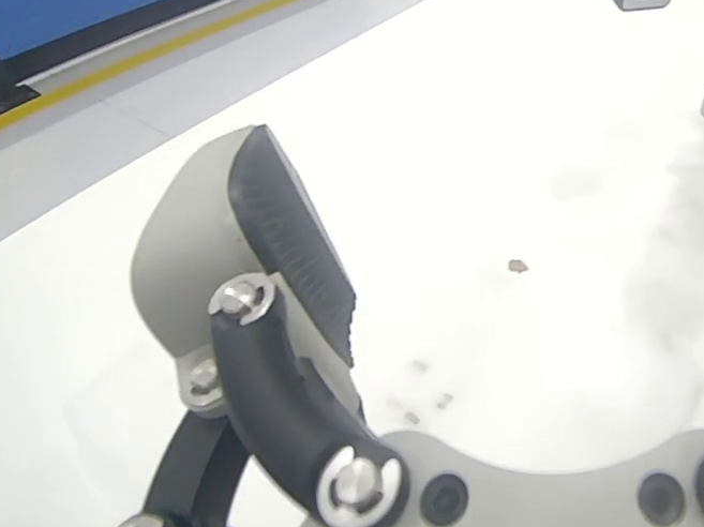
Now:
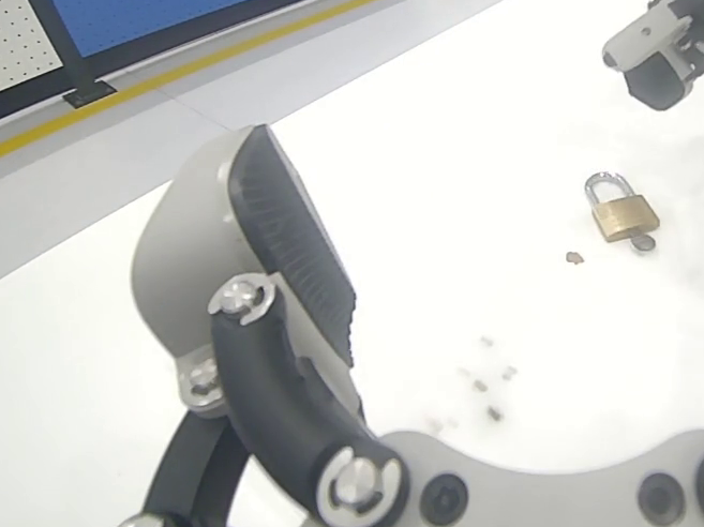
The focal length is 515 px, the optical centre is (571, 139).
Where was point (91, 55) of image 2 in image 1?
[11, 57]
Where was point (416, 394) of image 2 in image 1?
hidden
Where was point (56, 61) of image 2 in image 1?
out of view
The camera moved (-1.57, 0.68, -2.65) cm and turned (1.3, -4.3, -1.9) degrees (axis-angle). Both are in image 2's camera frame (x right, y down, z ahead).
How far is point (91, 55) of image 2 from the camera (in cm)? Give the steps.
In image 1: (11, 57)
Lens distortion: too large to triangulate
Estimated depth ~ 163.4 cm
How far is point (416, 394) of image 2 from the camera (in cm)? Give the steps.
In image 1: hidden, so can't triangulate
Estimated depth ~ 28.9 cm
